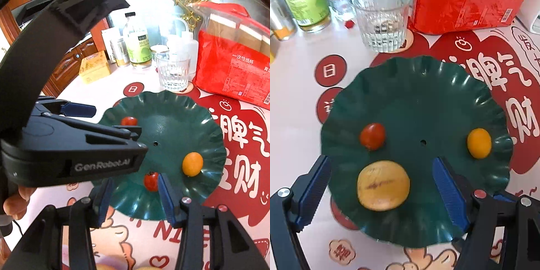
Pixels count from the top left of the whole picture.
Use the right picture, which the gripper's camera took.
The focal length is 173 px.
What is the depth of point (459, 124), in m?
0.208
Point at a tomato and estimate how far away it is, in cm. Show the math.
Position in the image: (372, 135)
Opposite edges: (365, 147), (382, 125)
Apparent size = √((382 - 365)² + (147 - 125)²) = 28 px
True size ≈ 3.2 cm
Distance = focal length × true size / apparent size = 173 × 3.2 / 28 = 19.8 cm
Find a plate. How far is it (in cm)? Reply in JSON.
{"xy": [417, 81], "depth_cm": 22.4}
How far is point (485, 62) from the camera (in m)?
0.253
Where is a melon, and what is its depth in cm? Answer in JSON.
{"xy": [383, 185], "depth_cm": 14.4}
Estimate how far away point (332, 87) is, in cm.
24.9
